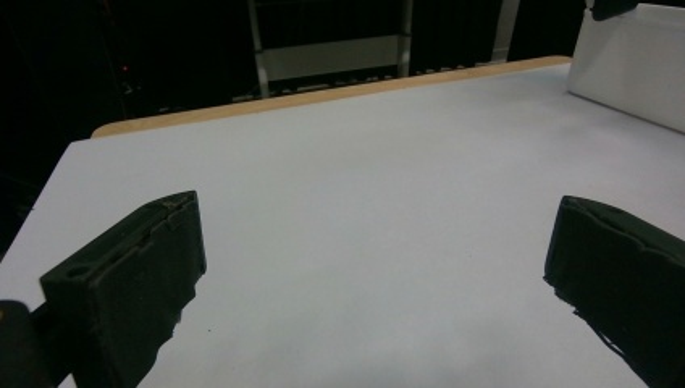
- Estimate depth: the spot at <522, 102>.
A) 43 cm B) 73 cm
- A
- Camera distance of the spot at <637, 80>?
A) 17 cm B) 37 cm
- B
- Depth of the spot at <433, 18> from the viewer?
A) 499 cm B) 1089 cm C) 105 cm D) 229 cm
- D
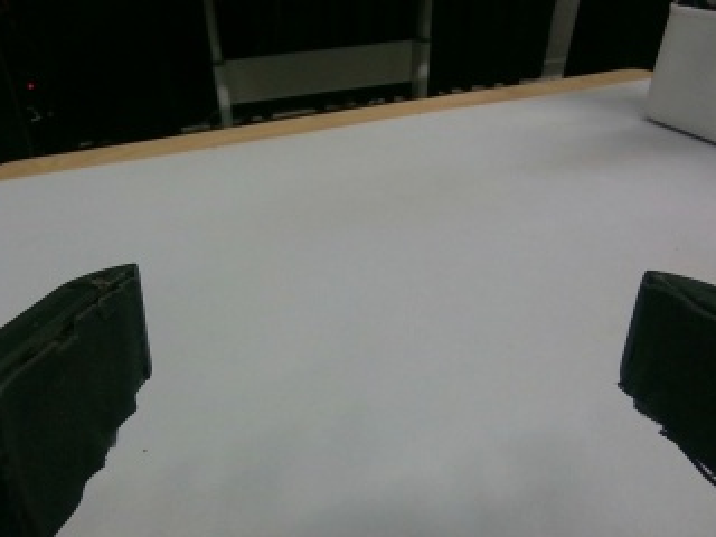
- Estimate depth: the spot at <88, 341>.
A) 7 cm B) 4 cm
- A
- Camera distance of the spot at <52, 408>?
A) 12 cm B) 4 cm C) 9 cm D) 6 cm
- D
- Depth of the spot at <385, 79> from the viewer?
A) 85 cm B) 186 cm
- B
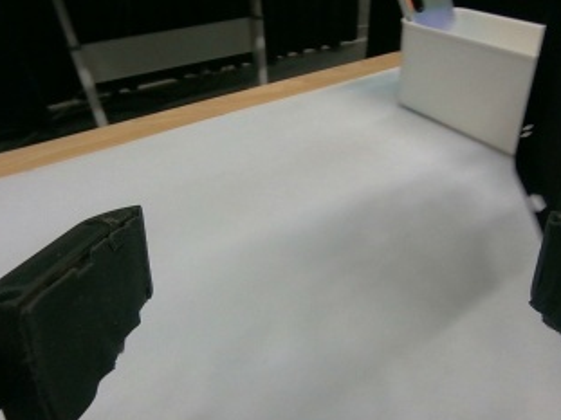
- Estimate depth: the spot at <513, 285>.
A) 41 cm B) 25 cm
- B
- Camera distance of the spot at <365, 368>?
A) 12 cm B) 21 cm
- B
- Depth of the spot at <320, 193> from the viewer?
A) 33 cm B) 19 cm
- A
